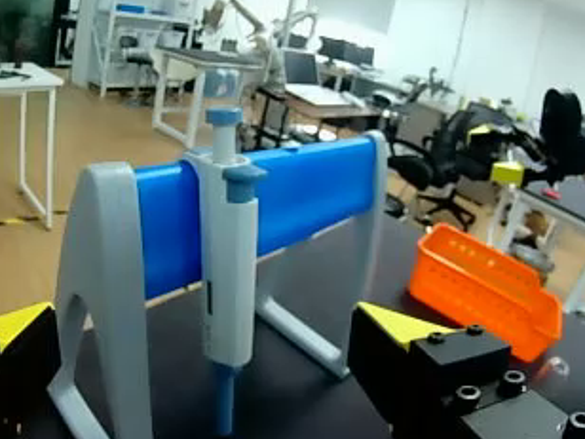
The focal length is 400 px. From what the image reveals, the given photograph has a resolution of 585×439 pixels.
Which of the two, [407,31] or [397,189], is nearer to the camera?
[397,189]

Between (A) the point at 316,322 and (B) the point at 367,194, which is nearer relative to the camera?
(B) the point at 367,194

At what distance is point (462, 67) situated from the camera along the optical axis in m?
4.769

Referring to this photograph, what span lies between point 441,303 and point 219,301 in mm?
514

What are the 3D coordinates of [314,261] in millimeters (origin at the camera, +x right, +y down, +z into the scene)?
(38, 70, 680)

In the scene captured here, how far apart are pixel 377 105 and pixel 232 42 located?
1.701 m

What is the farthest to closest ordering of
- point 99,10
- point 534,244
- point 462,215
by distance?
point 99,10 > point 462,215 > point 534,244

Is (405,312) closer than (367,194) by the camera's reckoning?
No

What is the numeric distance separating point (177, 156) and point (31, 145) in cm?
113.1

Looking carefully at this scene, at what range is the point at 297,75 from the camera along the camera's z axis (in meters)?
2.359

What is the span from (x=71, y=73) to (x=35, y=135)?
7.107 ft

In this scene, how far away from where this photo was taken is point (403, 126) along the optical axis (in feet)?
13.075

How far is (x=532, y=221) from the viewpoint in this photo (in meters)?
3.469

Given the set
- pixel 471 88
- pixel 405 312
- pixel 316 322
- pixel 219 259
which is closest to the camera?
pixel 219 259

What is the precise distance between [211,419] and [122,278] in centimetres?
25.4

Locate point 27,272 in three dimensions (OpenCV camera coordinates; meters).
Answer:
(-1.086, 0.261, 1.423)

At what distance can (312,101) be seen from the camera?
214.7 cm

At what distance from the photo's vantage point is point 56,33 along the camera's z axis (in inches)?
176.95

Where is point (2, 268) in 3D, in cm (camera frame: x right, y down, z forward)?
(-119.1, 25.3, 137.6)

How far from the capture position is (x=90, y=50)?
3.972 meters

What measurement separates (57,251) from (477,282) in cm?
169.0

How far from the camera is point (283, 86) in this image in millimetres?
2281

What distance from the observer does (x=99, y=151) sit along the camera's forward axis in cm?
267.9
